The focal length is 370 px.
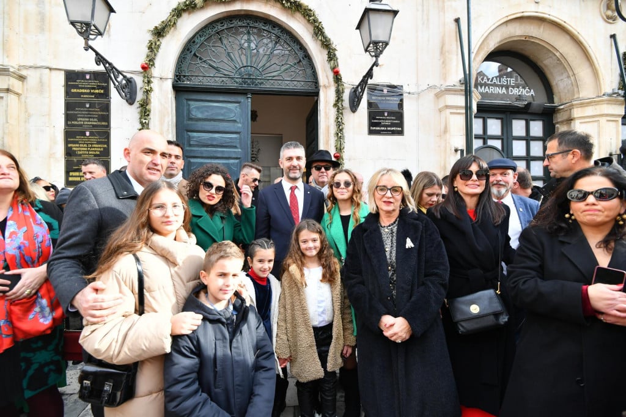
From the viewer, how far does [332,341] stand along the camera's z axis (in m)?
2.86

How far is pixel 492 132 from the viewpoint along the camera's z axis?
8.12 m

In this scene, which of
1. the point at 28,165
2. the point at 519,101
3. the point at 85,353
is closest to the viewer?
the point at 85,353

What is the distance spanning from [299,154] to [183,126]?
3952 mm

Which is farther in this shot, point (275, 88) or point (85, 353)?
point (275, 88)

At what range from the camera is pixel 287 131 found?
11562 millimetres

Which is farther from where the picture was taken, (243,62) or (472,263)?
(243,62)

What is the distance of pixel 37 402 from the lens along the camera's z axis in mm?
2338

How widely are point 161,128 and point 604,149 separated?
858 centimetres

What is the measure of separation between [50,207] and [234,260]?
61.8 inches

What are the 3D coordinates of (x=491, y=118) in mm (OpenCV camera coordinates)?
(3945, -1989, 8133)

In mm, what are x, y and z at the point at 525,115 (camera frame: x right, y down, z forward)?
(4736, -2065, 8219)

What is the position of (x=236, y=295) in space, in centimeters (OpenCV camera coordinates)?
(-46, 53, 223)

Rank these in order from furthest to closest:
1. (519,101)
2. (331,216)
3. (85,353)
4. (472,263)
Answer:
(519,101) → (331,216) → (472,263) → (85,353)

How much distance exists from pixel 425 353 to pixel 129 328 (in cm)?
173

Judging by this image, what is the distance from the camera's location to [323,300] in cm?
293

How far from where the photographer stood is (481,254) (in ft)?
8.18

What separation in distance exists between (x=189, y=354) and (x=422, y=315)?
4.53ft

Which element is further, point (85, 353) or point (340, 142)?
point (340, 142)

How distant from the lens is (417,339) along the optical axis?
2369mm

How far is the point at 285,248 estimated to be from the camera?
3498mm

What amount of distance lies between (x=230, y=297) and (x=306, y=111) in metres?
10.1

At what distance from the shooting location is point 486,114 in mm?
8094
